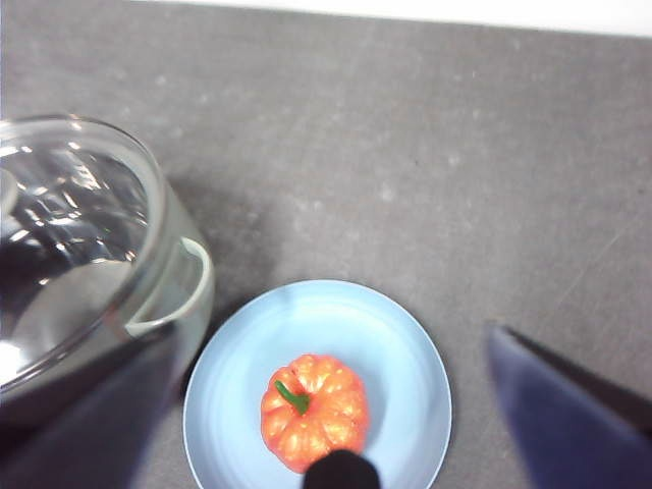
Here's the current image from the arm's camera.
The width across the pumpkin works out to 7 cm.
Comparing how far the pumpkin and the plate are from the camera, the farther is the plate.
